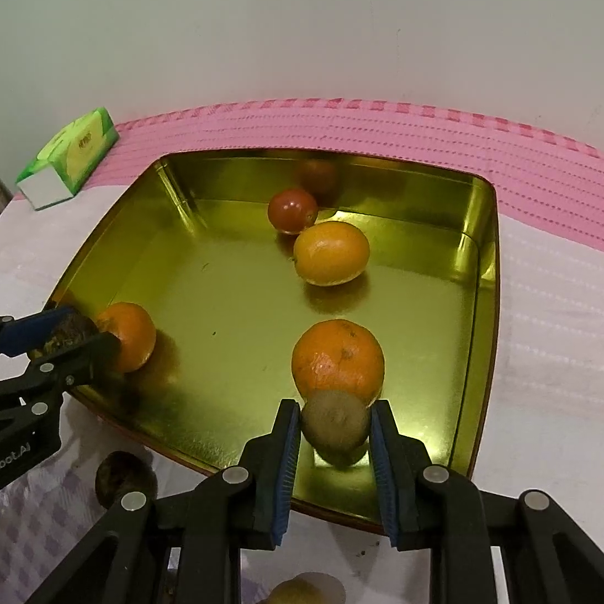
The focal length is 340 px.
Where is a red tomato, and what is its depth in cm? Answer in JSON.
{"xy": [290, 211], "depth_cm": 19.6}
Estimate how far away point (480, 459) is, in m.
0.136
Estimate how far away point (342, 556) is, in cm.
12.4
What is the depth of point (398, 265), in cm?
19.5
